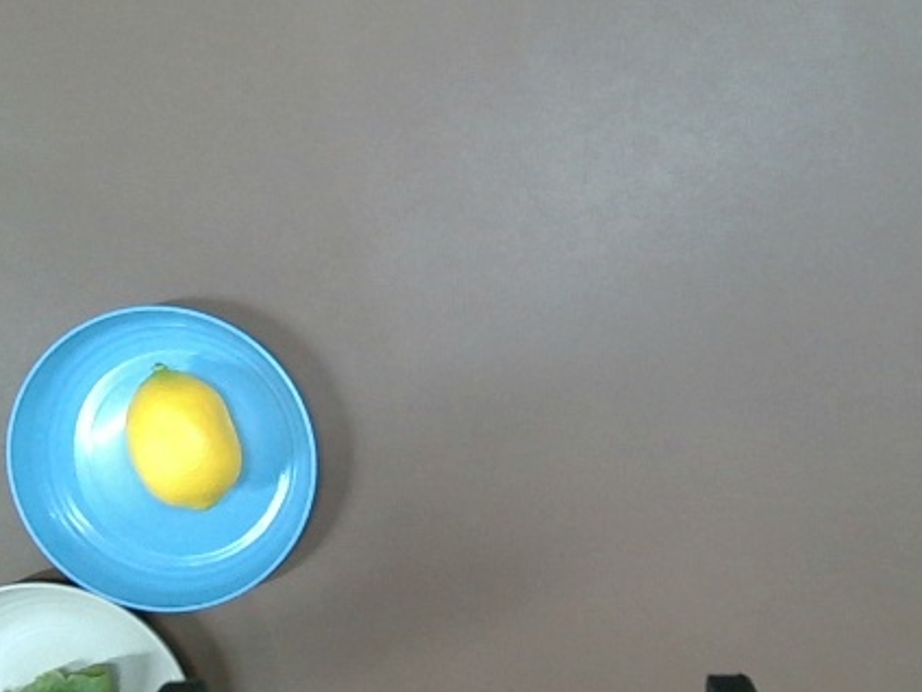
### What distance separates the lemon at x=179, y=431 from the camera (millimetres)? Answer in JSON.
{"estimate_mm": 495}

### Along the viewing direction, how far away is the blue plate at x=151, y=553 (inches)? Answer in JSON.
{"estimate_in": 22.0}

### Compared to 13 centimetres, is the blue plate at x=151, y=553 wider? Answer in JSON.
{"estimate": true}

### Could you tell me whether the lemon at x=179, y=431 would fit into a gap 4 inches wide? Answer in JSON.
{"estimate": true}

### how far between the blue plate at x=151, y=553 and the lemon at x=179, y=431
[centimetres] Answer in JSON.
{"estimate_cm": 11.6}

